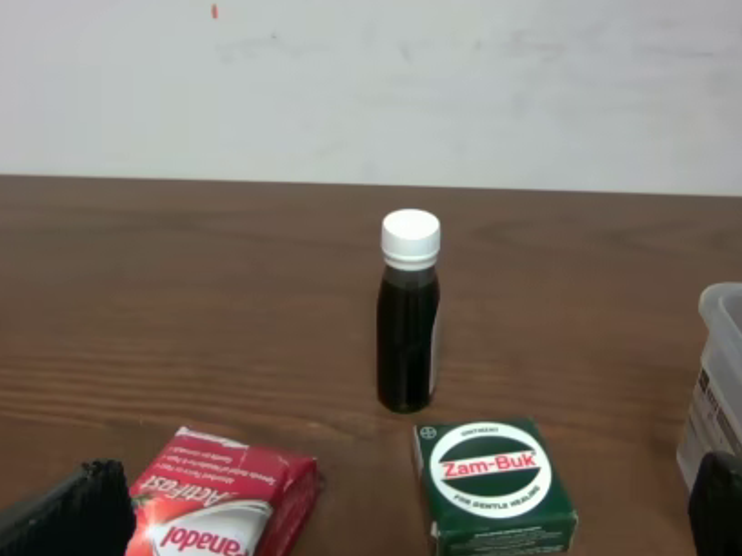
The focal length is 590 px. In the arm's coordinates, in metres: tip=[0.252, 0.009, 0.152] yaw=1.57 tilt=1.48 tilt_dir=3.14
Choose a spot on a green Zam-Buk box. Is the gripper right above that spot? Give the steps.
Green Zam-Buk box: pixel (499, 506)
Where the gripper would land: below the image
Gap right in the image ≈ 0.050 m
Gap up in the image ≈ 0.106 m
Image right, in the arm's axes = (cos(yaw), sin(yaw)) = (cos(1.57), sin(1.57)) = (0.001, 1.000)
Image up, in the arm's axes = (-sin(yaw), cos(yaw)) = (-1.000, 0.001)
Move = gap right × image right + gap up × image up = 0.050 × (0.001, 1.000) + 0.106 × (-1.000, 0.001) = (-0.106, 0.050) m
Target = tip + move = (0.252, 0.009) + (-0.106, 0.050) = (0.146, 0.059) m
Length of the move = √((-0.106)² + 0.050²) = 0.117 m
Lined up (within 0.02 m)? 0.117 ≥ 0.02, so no
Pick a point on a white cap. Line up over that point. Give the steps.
White cap: pixel (411, 228)
Where the gripper would land: below the image
Gap right in the image ≈ 0.010 m
Gap up in the image ≈ 0.198 m
Image right, in the arm's axes = (cos(yaw), sin(yaw)) = (cos(1.57), sin(1.57)) = (0.001, 1.000)
Image up, in the arm's axes = (-sin(yaw), cos(yaw)) = (-1.000, 0.001)
Move = gap right × image right + gap up × image up = 0.010 × (0.001, 1.000) + 0.198 × (-1.000, 0.001) = (-0.198, 0.010) m
Target = tip + move = (0.252, 0.009) + (-0.198, 0.010) = (0.054, 0.019) m
Length of the move = √((-0.198)² + 0.010²) = 0.198 m
Lined up already (within 0.02 m)? 0.198 ≥ 0.02, so no
